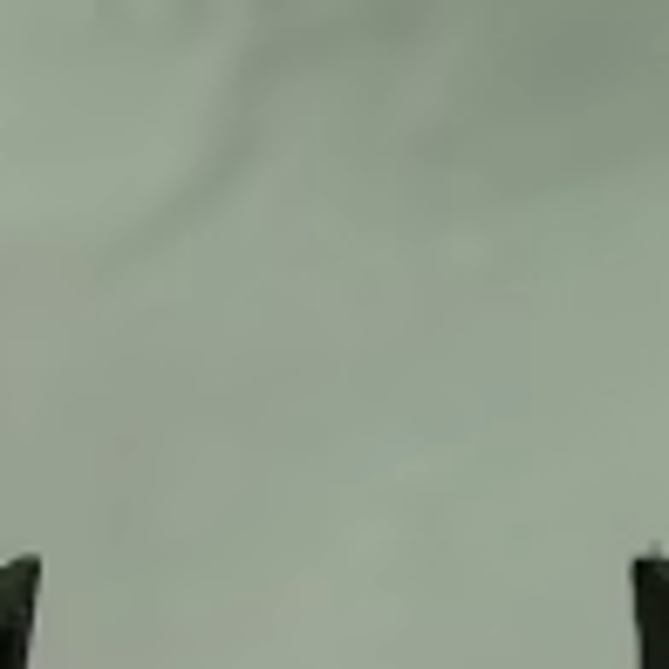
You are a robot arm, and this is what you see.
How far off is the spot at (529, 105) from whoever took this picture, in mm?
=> 249
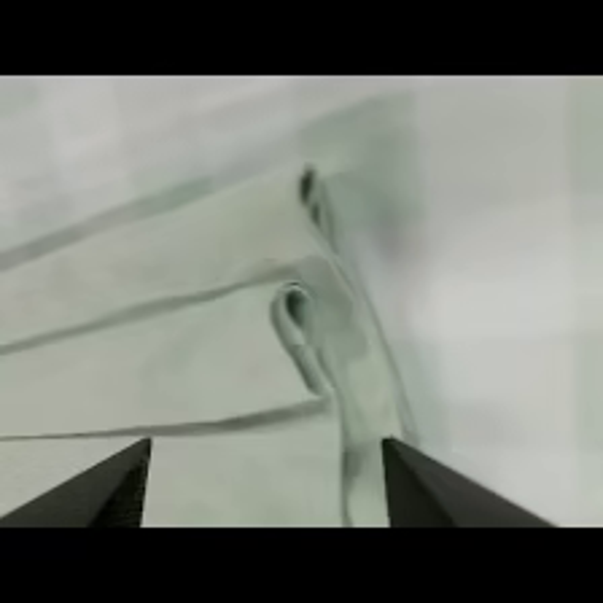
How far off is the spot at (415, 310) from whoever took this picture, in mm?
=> 203
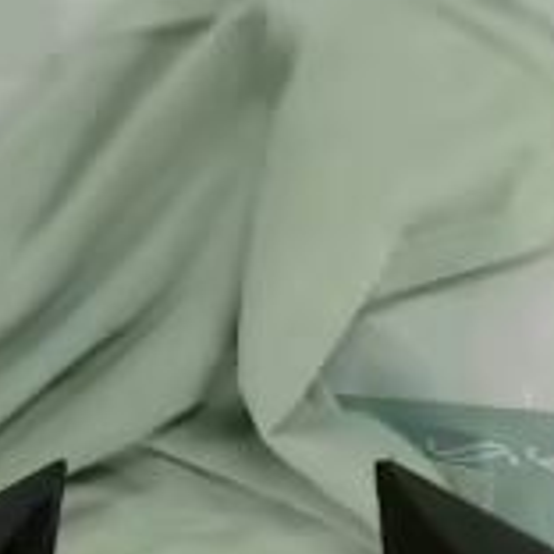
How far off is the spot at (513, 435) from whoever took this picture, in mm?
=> 298
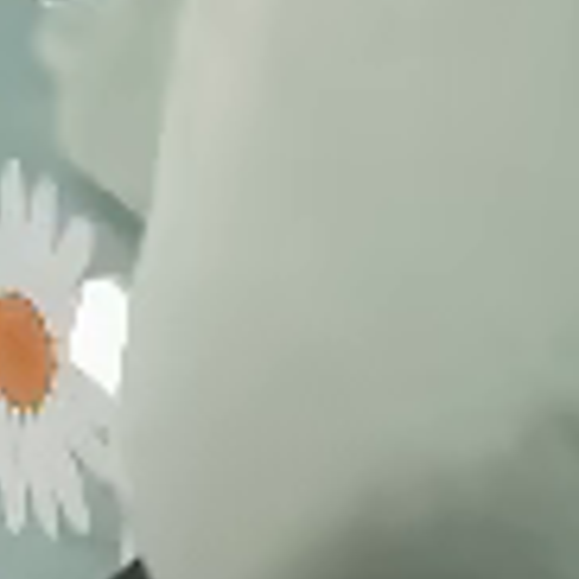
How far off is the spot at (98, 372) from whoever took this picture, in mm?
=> 457
